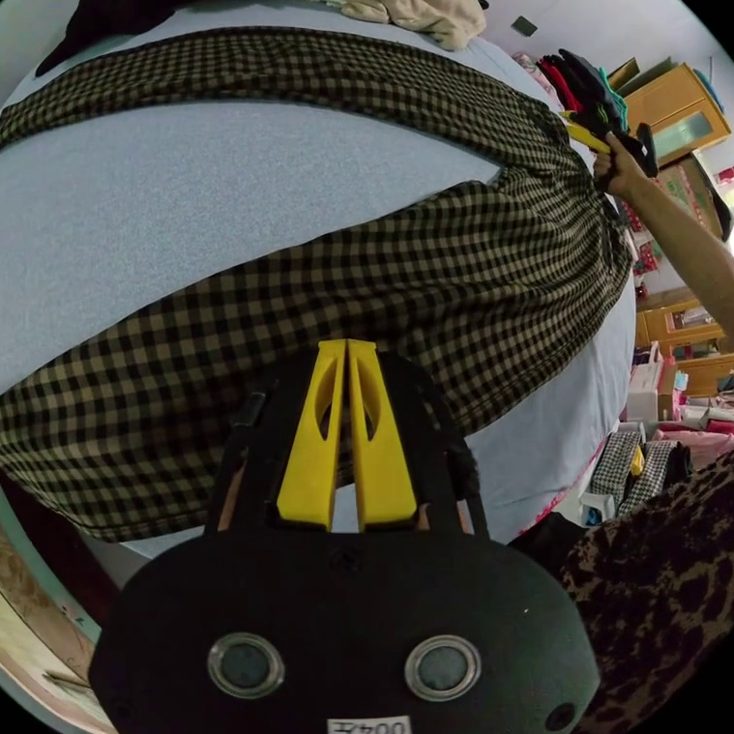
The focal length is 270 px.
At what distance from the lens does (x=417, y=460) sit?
75mm

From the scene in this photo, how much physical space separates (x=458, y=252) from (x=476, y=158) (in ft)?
0.529

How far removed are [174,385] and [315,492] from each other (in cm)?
12.1

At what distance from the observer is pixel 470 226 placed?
0.726 feet

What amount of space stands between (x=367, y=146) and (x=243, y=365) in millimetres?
219

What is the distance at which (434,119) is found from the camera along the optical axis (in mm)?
218

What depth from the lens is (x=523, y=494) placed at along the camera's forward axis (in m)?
0.244

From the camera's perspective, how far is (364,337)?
178mm

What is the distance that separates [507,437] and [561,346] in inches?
5.08

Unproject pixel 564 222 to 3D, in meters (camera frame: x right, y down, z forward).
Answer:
(0.295, -0.202, 0.306)

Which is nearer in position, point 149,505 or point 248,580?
point 248,580

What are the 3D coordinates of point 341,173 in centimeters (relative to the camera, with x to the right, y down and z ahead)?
(-1.8, -15.8, 18.8)

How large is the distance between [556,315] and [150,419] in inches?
14.74

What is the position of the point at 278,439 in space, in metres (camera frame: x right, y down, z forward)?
(-0.026, 0.022, 0.077)

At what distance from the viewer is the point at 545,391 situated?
25.9 centimetres

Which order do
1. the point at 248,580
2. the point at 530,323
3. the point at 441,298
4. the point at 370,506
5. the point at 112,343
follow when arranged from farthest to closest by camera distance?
the point at 530,323, the point at 441,298, the point at 112,343, the point at 370,506, the point at 248,580

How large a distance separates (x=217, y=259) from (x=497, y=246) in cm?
25.1

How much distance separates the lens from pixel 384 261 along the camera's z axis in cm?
19.0

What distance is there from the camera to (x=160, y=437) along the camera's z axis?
129mm

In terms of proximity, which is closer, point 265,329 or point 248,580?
point 248,580

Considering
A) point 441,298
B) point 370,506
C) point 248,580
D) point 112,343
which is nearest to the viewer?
point 248,580

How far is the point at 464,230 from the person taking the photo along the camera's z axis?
22.0 centimetres

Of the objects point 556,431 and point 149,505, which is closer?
point 149,505
